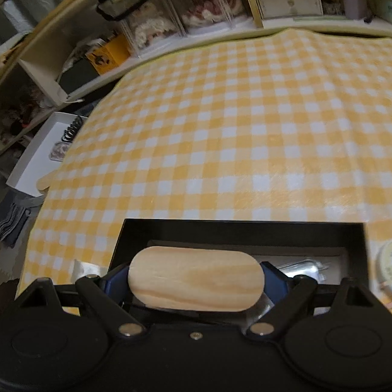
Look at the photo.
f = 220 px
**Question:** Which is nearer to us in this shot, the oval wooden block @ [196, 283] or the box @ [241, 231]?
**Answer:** the oval wooden block

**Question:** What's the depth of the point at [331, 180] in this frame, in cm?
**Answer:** approximately 21.4 cm

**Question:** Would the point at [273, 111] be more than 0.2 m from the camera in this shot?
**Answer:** yes

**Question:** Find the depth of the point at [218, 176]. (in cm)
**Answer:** approximately 26.4 cm

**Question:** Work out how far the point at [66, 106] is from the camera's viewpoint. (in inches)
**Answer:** approximately 26.4 in

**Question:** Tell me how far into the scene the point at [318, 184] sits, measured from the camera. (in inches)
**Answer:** approximately 8.6 in

